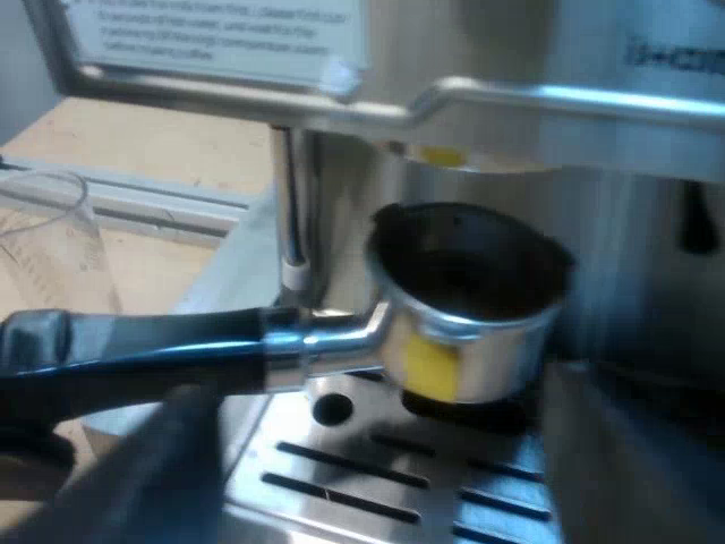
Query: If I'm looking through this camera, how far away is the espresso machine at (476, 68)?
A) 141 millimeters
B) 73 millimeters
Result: A
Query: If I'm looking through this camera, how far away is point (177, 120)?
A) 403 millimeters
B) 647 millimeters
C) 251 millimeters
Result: B
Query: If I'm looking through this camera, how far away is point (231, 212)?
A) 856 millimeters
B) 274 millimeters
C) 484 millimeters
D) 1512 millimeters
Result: C
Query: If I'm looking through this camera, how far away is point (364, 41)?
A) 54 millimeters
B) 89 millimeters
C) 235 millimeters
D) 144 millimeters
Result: D
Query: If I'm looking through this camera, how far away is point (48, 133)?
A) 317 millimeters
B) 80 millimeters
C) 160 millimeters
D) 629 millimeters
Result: D
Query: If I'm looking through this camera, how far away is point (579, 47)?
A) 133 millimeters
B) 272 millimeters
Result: A
